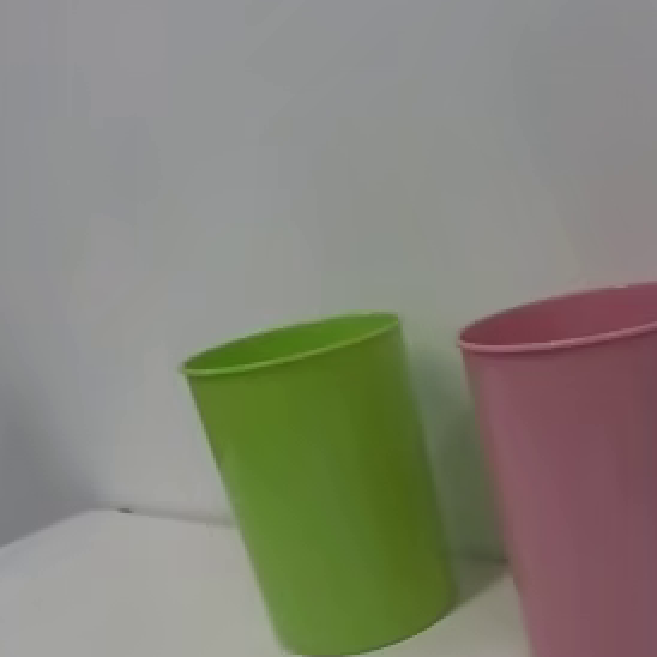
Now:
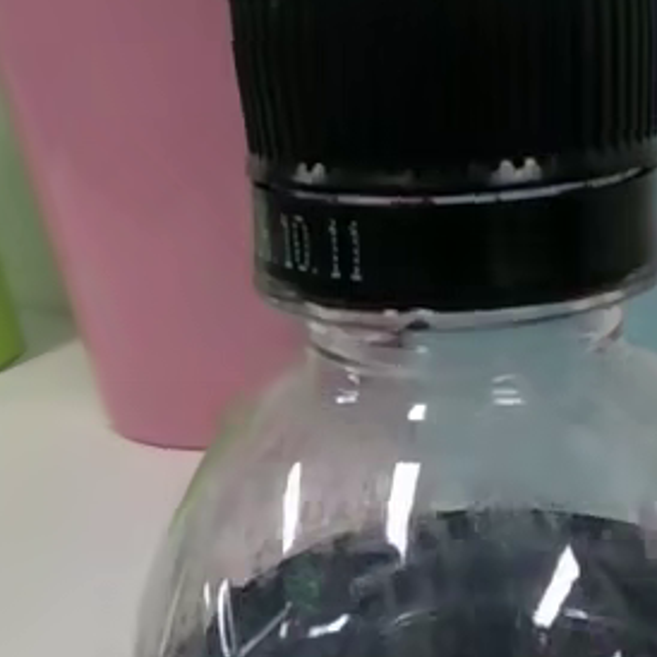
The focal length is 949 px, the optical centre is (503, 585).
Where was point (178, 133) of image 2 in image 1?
[611, 495]
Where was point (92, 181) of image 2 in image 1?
[549, 523]
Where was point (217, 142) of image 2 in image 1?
[637, 499]
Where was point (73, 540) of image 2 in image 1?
out of view
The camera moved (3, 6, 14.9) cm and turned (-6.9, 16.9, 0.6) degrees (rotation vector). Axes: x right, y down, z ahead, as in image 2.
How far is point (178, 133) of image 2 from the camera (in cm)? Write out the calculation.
Match in image 1: (611, 495)
Lens distortion: too large to triangulate
Depth by eye ≈ 35.3 cm
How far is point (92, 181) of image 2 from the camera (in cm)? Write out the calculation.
Match in image 1: (549, 523)
Lens distortion: too large to triangulate
Depth by eye ≈ 36.5 cm
